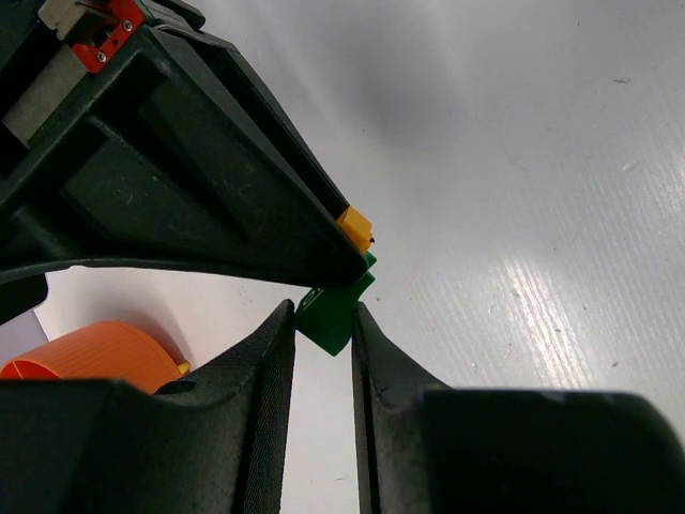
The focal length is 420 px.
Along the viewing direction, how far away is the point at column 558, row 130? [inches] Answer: 8.5 inches
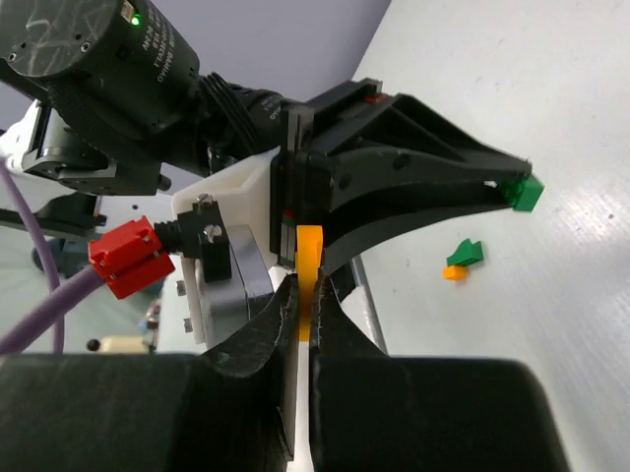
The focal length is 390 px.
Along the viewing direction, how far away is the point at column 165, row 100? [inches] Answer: 6.7 inches
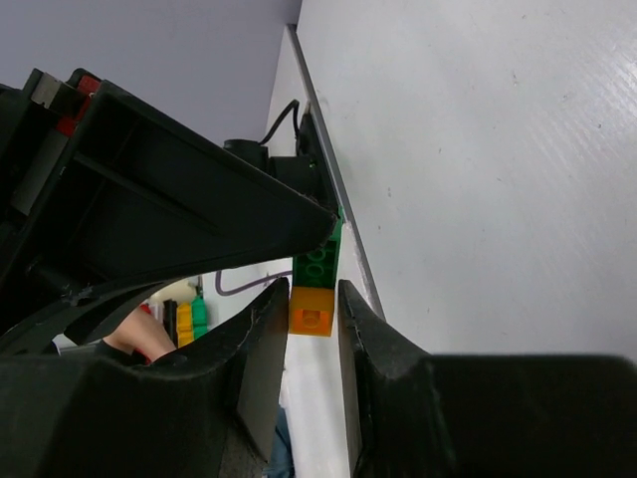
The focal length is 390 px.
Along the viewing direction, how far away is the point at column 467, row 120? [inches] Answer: 10.1 inches
